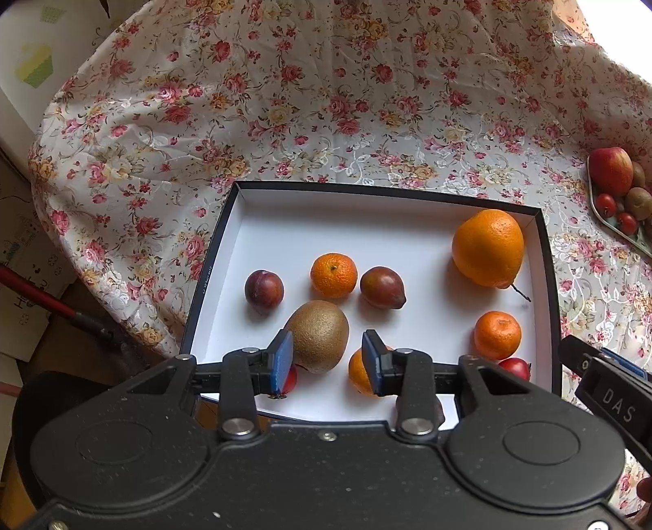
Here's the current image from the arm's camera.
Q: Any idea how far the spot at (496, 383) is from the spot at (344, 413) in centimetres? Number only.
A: 18
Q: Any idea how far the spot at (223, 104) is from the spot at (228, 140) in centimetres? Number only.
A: 4
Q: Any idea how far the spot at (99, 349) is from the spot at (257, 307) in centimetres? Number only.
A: 69
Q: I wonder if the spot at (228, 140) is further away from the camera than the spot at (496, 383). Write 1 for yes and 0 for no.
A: 1
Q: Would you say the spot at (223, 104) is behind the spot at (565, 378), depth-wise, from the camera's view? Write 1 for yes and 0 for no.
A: 1
